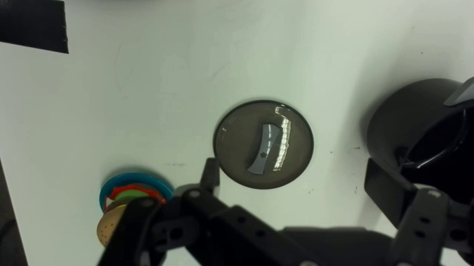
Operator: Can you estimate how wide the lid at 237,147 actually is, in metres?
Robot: 0.114
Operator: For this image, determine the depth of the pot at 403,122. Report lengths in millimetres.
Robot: 227
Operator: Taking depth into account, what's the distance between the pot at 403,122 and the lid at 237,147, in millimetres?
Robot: 167
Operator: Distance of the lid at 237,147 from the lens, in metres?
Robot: 0.315
